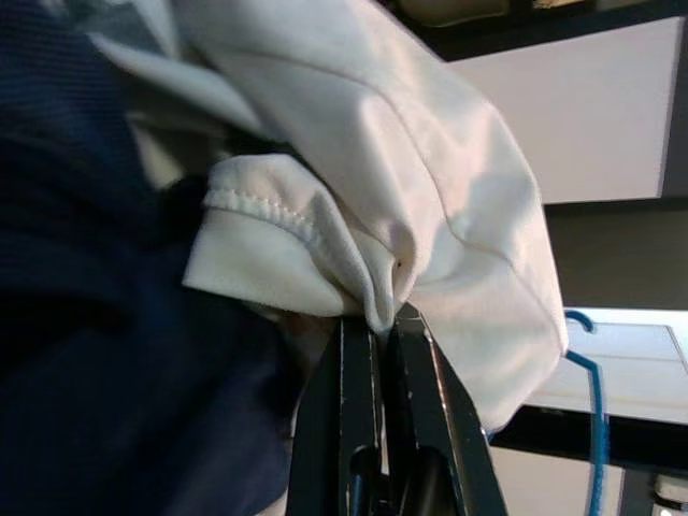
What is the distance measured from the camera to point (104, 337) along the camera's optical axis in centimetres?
8.2

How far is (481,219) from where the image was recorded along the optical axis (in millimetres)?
114

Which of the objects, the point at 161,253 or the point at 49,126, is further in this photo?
the point at 161,253

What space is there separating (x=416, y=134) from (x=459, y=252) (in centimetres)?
3.3

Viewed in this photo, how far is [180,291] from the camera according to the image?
92 mm

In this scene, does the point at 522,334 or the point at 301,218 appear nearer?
the point at 301,218

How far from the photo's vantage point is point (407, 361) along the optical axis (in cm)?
7.8

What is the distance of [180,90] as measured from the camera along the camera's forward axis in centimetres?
8.9

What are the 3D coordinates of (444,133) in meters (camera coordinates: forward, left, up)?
(0.102, -0.023, 0.029)

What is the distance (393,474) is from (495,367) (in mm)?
52

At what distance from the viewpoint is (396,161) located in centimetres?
8.9

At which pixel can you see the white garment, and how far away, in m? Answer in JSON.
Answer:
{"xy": [431, 204], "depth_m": 0.099}

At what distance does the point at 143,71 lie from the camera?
0.09 meters

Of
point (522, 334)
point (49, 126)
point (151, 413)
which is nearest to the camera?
point (49, 126)

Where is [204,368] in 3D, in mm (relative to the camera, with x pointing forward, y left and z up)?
(94, 30, -23)

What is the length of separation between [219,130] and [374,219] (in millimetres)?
41

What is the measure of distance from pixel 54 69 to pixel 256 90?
3.5 centimetres

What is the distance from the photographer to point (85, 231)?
0.245ft
